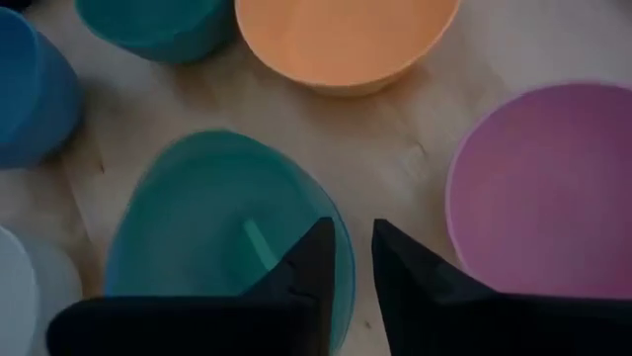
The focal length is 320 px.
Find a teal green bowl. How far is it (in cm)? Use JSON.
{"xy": [159, 25], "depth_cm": 31.6}
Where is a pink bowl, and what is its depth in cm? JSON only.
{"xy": [548, 188], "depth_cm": 22.9}
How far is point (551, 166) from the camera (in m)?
0.226
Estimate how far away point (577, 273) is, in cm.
21.3
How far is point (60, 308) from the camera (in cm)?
23.4
